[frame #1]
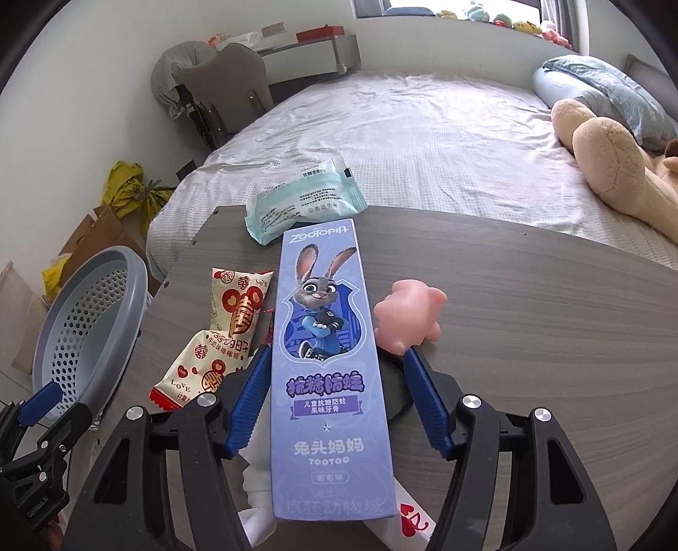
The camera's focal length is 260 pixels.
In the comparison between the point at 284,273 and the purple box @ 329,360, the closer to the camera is the purple box @ 329,360.
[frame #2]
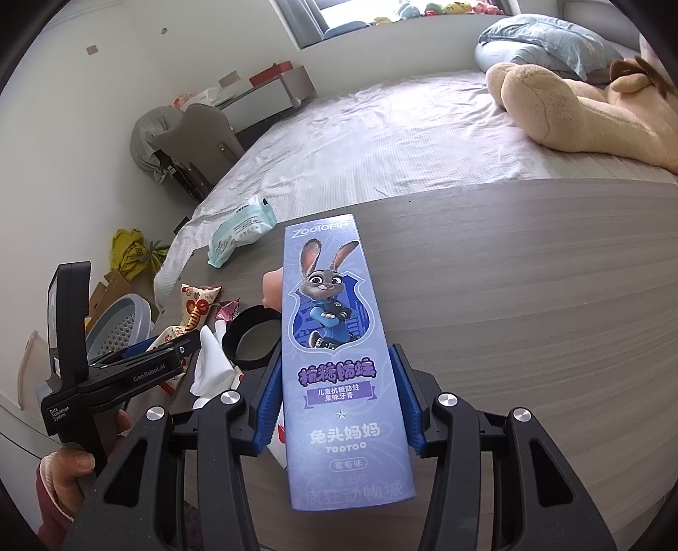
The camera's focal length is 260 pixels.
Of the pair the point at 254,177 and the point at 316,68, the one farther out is the point at 316,68.
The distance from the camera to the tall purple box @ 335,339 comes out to 4.1 in.
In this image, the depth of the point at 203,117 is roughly 35.6 in.
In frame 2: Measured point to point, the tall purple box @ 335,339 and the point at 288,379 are 1.0 in apart.
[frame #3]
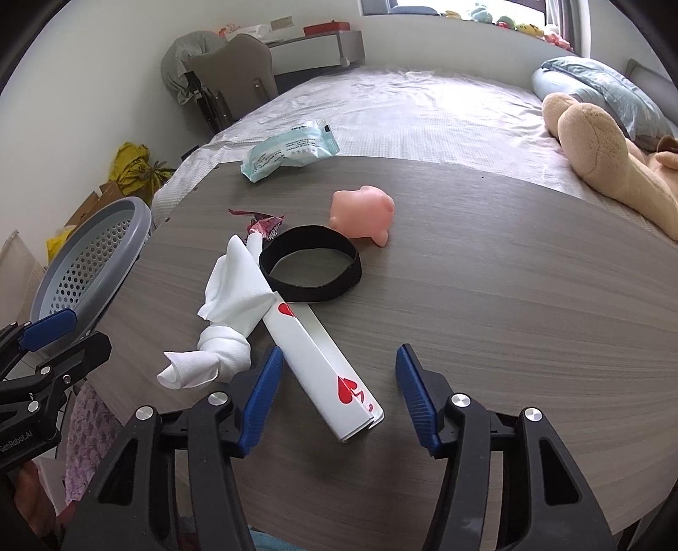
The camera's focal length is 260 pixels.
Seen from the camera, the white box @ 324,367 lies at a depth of 4.4 in.
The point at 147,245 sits 9.0 in from the camera.
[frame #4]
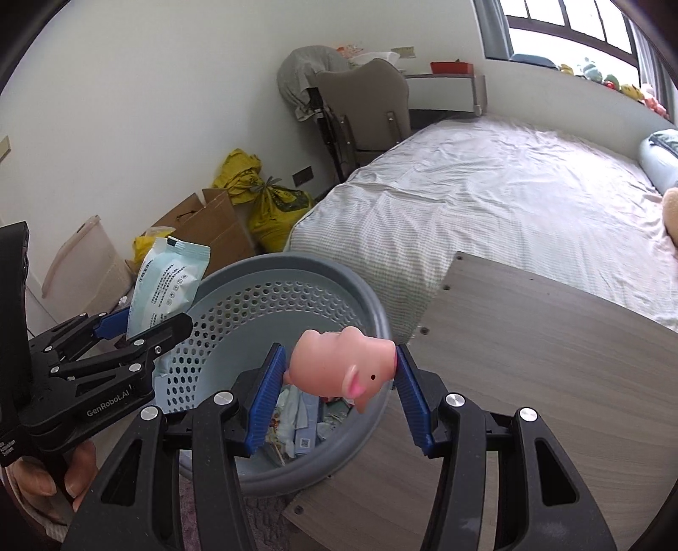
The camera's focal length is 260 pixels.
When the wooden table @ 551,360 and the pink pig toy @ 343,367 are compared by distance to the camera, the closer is the pink pig toy.
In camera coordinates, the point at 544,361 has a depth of 6.4 in.
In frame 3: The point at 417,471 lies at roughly 3.6 in from the camera.
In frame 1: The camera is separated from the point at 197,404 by 2.7 in.
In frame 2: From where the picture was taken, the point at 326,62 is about 46.6 in away.
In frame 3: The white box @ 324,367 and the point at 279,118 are 31.1 in apart.
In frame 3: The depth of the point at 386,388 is 4.7 in.
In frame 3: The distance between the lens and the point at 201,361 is 3.8 in.
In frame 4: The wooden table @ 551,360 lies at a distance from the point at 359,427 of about 6.8 in.
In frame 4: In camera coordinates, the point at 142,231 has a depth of 36.2 in.
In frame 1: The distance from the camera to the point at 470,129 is 20.2 in.
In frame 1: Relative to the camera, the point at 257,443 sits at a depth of 4.3 in.
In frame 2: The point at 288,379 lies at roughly 3.7 in from the camera.
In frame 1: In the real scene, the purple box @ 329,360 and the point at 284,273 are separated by 2.1 in, point to point.
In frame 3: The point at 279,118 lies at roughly 26.0 in from the camera.
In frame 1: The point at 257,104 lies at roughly 37.6 in from the camera.
